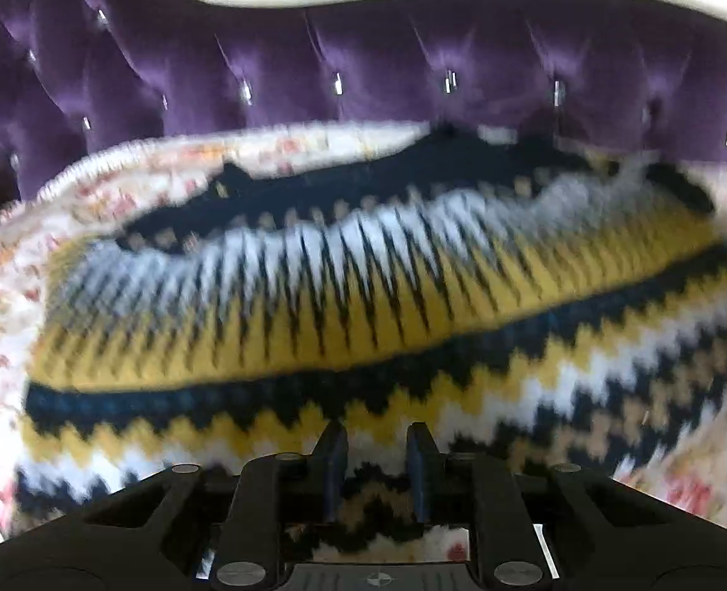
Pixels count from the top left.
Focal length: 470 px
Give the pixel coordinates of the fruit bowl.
There isn't a fruit bowl in this view.
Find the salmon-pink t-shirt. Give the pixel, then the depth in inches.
This image doesn't seem to have a salmon-pink t-shirt in it.
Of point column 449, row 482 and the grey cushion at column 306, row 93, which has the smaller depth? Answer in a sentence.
I don't see the grey cushion anywhere in the frame.
